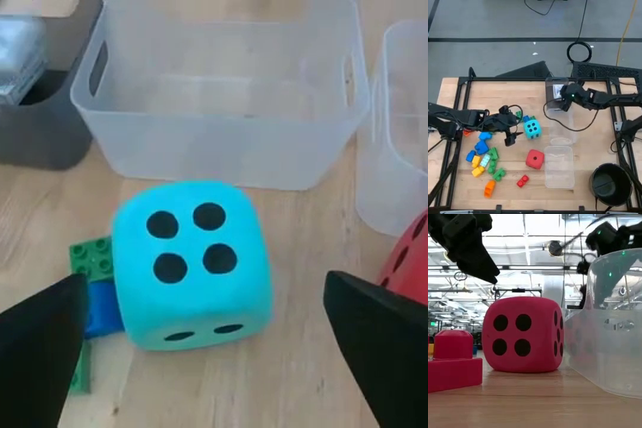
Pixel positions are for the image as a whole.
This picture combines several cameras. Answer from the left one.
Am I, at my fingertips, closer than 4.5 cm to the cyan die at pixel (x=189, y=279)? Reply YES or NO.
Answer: NO
